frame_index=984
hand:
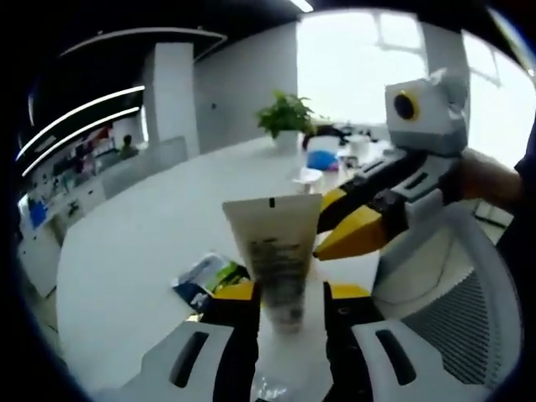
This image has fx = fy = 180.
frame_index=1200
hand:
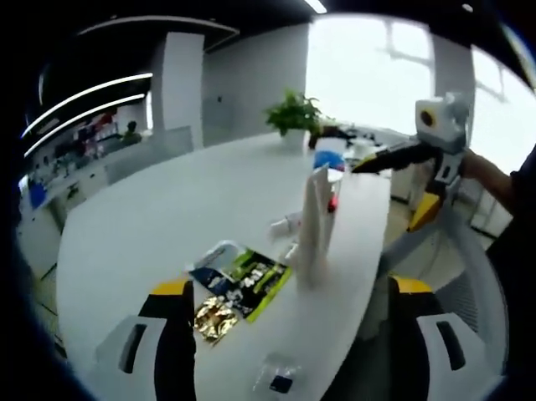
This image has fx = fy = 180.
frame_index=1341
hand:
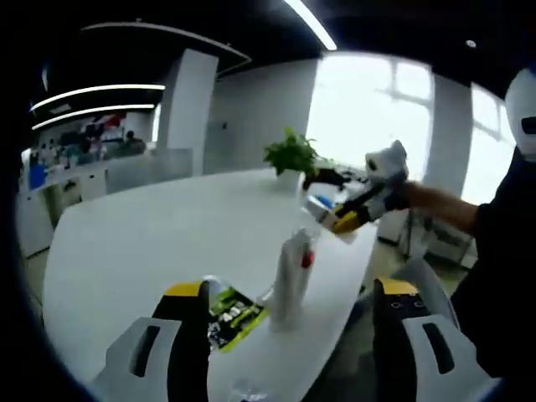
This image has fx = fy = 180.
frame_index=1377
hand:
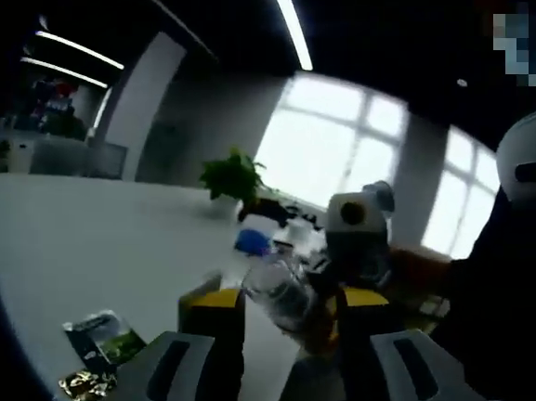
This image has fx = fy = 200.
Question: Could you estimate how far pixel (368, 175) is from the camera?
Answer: About 2042 millimetres.

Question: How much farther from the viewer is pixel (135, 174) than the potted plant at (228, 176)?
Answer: About 1495 millimetres.

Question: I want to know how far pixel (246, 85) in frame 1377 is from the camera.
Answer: About 2493 millimetres.

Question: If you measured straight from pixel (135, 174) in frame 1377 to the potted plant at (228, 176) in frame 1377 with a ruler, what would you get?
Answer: About 2359 millimetres.

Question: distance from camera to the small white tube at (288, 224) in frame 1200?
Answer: About 370 millimetres.

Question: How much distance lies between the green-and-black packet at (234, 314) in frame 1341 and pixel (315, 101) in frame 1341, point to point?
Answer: About 2560 millimetres.

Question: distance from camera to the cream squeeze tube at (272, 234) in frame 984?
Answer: About 105 millimetres.

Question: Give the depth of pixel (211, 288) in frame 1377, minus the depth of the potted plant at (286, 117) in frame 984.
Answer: -748 millimetres.

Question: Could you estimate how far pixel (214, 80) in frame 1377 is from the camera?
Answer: About 2620 millimetres.

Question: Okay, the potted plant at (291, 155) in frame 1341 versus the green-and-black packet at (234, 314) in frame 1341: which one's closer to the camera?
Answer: The green-and-black packet.

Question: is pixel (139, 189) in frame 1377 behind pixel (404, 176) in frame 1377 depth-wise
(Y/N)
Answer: N.

